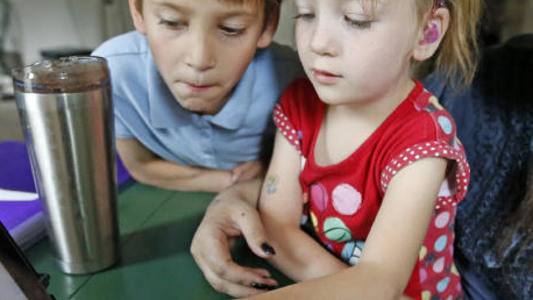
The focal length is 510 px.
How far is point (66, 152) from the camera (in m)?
0.696
